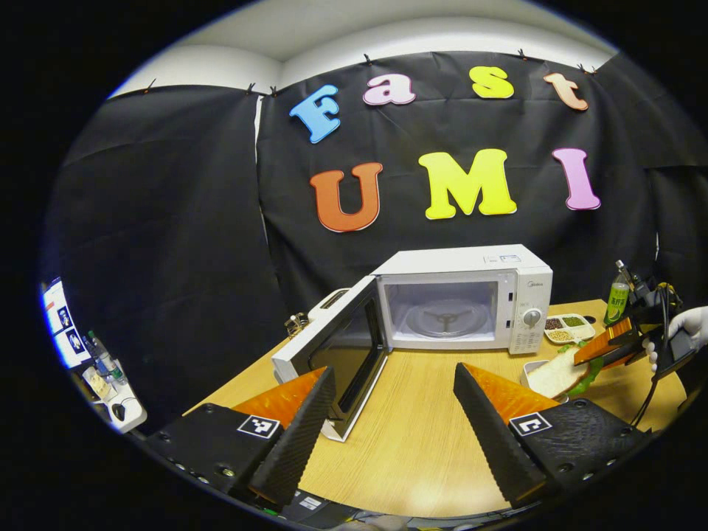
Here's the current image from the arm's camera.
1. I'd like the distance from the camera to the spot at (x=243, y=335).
around 88.4cm
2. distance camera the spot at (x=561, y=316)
around 46.3cm
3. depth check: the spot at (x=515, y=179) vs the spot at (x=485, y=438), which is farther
the spot at (x=515, y=179)
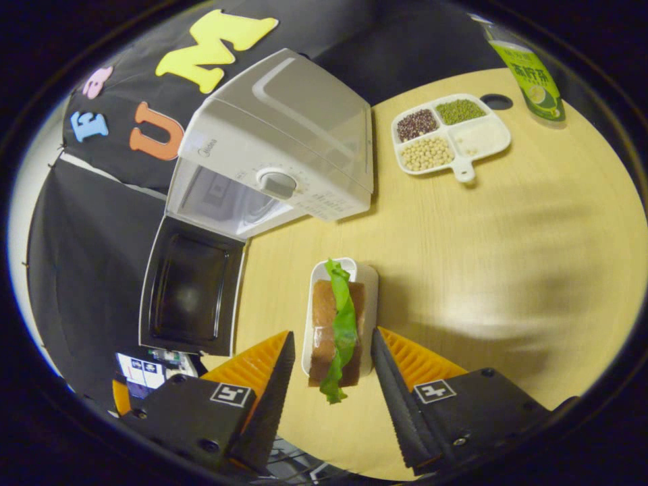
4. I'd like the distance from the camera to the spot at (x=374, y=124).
around 34.6cm
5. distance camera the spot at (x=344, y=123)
around 26.1cm
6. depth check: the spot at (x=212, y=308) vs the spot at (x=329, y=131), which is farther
the spot at (x=212, y=308)
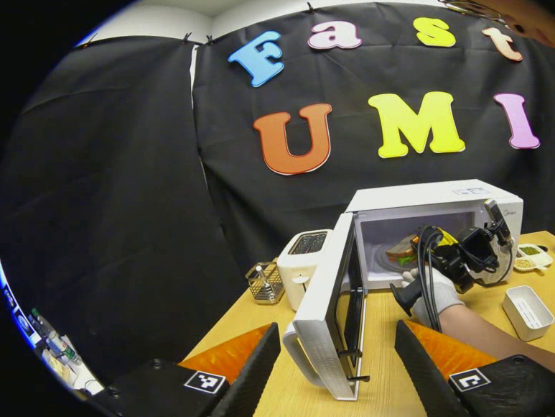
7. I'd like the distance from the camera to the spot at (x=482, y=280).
around 34.6cm
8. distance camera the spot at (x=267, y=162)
around 84.7cm
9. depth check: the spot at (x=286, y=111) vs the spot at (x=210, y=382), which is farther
the spot at (x=286, y=111)
